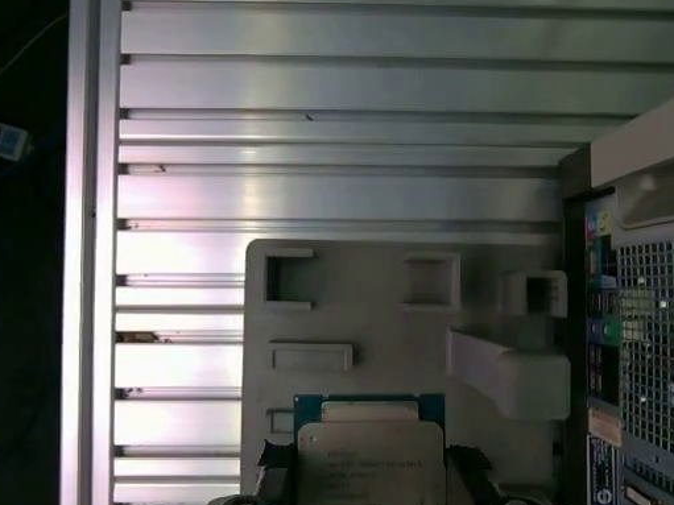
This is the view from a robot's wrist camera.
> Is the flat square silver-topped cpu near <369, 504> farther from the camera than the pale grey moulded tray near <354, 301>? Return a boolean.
False
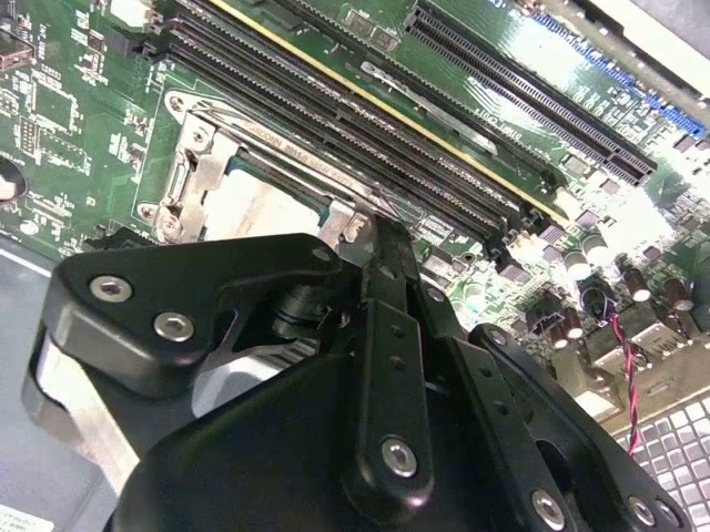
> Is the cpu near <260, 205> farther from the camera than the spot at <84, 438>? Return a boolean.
True
